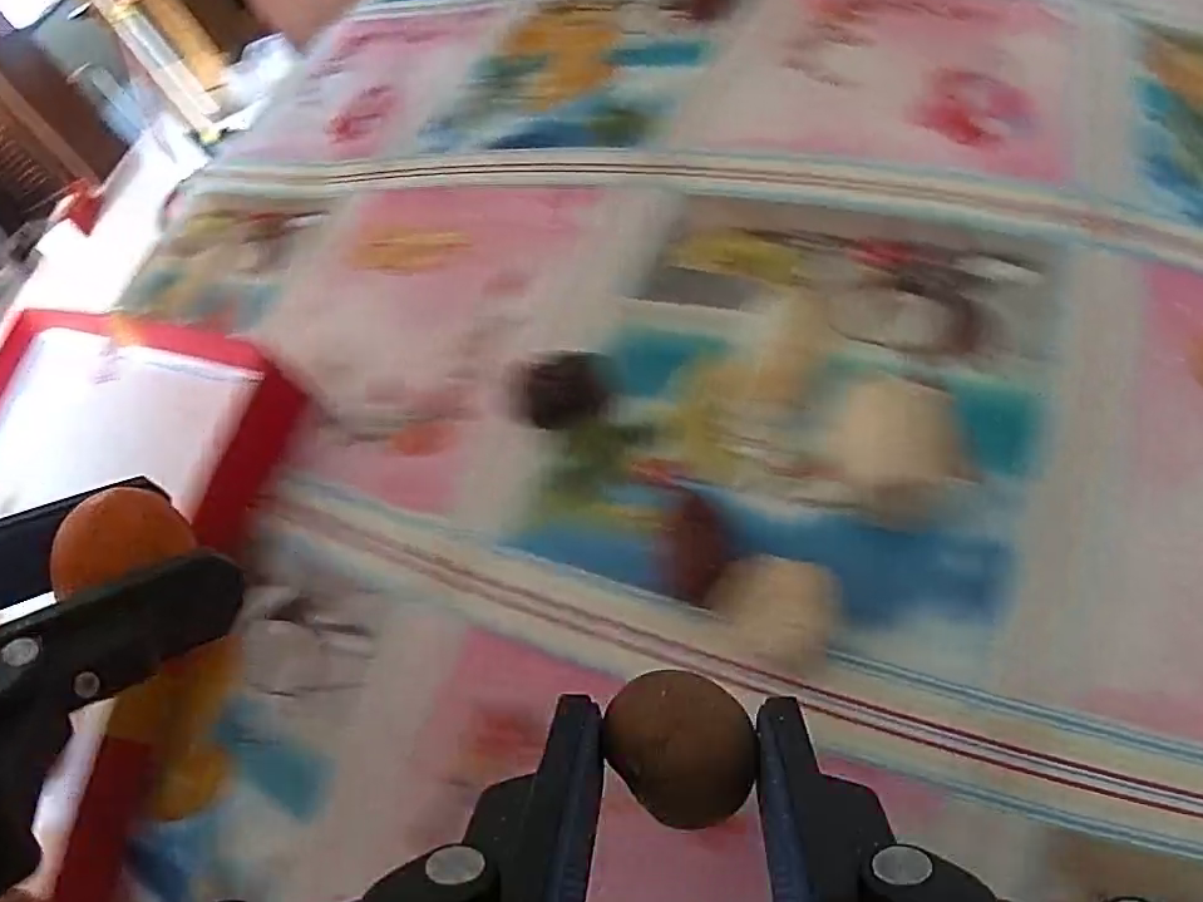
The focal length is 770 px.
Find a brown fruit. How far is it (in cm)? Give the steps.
Pixel: (675, 732)
Edge pixels: (631, 681), (735, 811)
Size in pixels = sqrt((735 - 631)^2 + (811 - 681)^2) = 166 px
Actual size: about 2.6 cm
Distance from the camera = focal length * actual size / size in pixels = 770 * 2.6 / 166 = 12.1 cm
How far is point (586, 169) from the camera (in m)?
0.257
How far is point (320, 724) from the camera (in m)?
0.193
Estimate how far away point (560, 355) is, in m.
0.209
